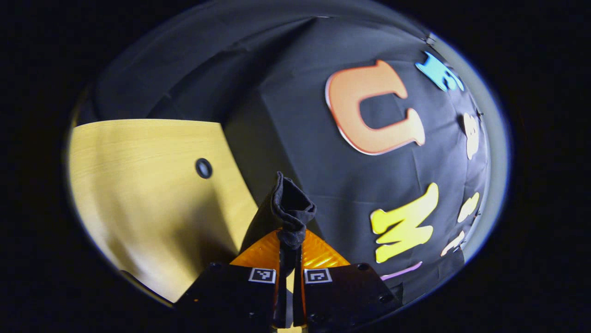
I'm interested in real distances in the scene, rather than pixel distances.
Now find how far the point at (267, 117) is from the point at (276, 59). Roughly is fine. It comes to 20 centimetres.
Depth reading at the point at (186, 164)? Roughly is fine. It's roughly 30 centimetres from the lens.
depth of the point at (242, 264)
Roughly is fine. About 7 centimetres.
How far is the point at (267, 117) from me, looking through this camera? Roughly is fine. 35 centimetres, roughly.
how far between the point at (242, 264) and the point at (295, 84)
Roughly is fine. That's roughly 40 centimetres.
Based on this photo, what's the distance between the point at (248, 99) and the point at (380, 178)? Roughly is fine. It comes to 42 centimetres.
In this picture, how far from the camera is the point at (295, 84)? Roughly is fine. Depth: 32 centimetres.
